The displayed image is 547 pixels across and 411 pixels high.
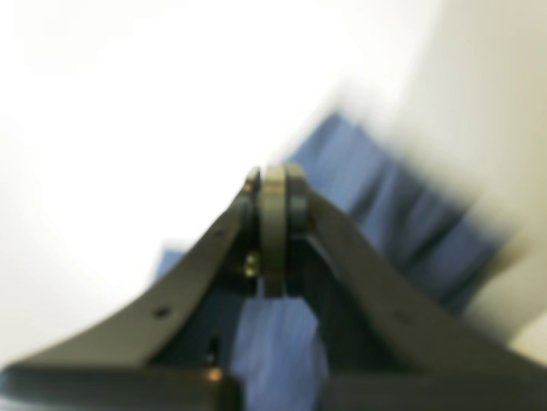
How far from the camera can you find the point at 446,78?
235 mm

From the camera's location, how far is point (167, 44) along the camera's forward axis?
0.260 meters

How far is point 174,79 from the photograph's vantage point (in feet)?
0.839

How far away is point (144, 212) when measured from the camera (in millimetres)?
244

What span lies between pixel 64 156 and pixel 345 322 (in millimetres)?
273

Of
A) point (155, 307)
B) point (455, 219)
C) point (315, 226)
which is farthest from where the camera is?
point (455, 219)

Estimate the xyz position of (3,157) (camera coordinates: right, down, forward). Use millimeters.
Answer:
(-224, -39, 262)

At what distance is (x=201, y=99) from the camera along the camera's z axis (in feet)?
0.825

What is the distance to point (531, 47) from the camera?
231 millimetres

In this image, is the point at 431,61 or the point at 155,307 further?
the point at 431,61

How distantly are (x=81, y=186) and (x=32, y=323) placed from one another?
10.8 cm

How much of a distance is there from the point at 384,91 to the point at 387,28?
0.053 meters

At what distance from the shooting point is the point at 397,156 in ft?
0.763

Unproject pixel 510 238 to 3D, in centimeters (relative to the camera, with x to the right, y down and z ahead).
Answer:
(16.9, 2.4, 21.7)

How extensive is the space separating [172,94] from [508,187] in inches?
10.43

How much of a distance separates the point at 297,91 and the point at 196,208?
120mm

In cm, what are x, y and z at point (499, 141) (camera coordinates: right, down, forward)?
(16.7, -4.7, 22.6)

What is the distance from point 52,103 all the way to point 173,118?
0.107 meters

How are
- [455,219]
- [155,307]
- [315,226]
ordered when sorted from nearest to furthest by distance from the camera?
[155,307], [315,226], [455,219]

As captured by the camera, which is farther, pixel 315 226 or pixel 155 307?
pixel 315 226

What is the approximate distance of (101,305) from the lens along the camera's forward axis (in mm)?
231

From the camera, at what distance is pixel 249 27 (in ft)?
0.833

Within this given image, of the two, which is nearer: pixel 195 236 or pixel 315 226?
pixel 315 226
